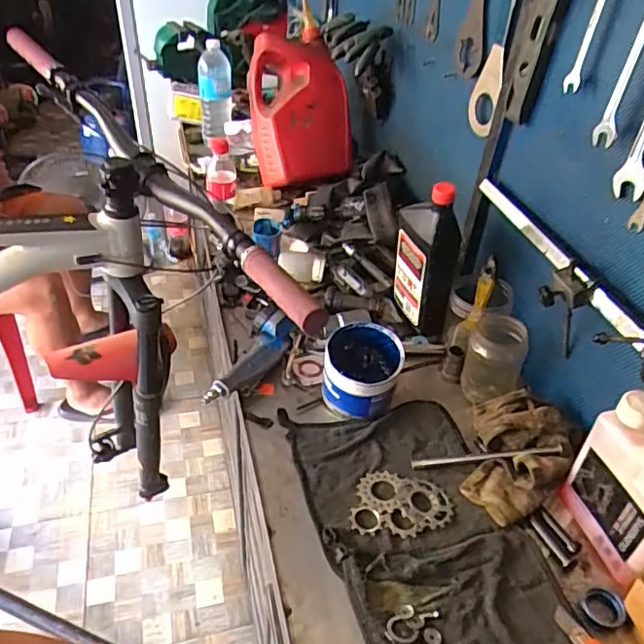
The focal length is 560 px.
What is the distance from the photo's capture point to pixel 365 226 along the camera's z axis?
3.362ft

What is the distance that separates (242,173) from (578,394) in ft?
2.97

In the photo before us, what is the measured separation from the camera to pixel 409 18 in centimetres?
104.8

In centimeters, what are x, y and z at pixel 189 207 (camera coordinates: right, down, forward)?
(-16.6, -14.3, 70.3)

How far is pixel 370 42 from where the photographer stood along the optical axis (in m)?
1.04

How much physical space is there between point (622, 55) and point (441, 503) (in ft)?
1.70

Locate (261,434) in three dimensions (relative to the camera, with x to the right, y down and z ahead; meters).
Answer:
(-0.079, 0.145, 0.729)

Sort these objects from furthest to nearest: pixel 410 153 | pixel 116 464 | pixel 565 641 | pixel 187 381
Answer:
pixel 187 381, pixel 116 464, pixel 410 153, pixel 565 641

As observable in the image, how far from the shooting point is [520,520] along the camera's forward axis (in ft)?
2.09

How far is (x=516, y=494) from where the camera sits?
25.49 inches

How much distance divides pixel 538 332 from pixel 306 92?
0.65 metres

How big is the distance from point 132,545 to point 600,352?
4.207ft

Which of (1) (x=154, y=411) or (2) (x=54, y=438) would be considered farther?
(2) (x=54, y=438)

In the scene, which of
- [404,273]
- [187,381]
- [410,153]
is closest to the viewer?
[404,273]

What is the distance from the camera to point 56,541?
1.47m

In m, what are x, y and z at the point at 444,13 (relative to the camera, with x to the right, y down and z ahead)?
(0.194, -0.491, 0.895)

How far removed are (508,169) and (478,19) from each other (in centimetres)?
22.5

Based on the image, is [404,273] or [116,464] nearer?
[404,273]

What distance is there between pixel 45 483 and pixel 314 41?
1347 millimetres

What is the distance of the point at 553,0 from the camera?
650 millimetres

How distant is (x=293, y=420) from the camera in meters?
0.74

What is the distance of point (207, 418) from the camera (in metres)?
1.79
